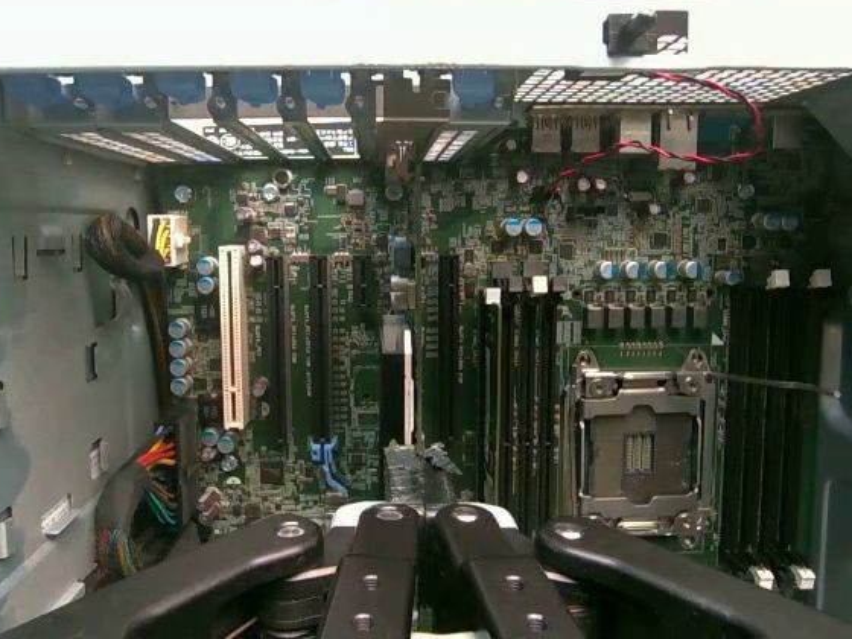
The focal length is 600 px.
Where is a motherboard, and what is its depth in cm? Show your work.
Pixel: (502, 318)
Edge pixels: (168, 305), (803, 353)
Size in the image = sqrt((803 - 168)^2 + (353 - 305)^2) = 637 px
True size ≈ 31.3 cm
Depth = focal length * true size / size in the image = 600 * 31.3 / 637 = 29.5 cm
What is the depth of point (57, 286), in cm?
20.6
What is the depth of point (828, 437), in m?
0.293
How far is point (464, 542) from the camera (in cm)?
10.0
